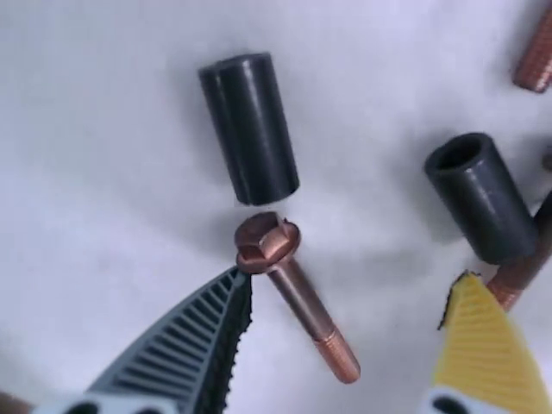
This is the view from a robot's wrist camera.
> Camera-to-copper bolt at x=297, y=302 range?
12.3 cm
> Could you estimate how far pixel x=260, y=394 is from the camera?
15.4 cm
> What distance is there between the copper bolt at x=297, y=302 and pixel x=393, y=101?
6.6 cm
> depth check: the black sleeve at x=248, y=128 beyond pixel x=439, y=198? (Y/N)
N
